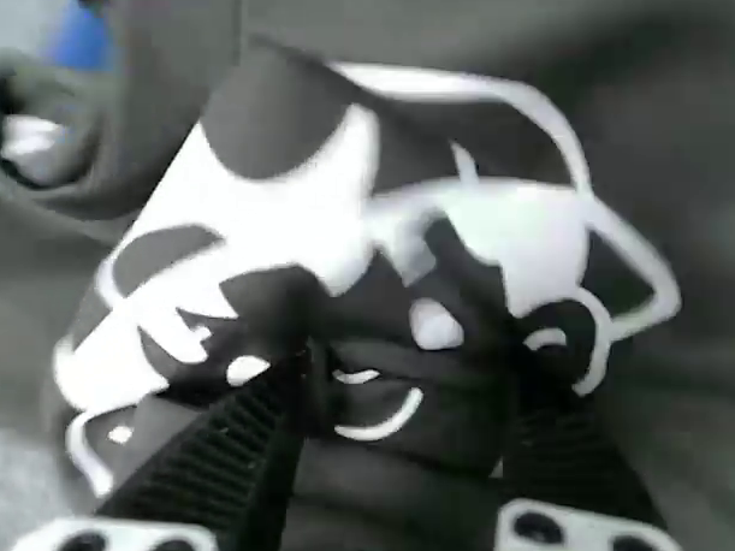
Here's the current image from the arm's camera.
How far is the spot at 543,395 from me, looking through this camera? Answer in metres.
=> 0.108 meters
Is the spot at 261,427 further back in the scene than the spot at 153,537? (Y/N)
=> Y
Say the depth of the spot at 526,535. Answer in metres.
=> 0.076 meters
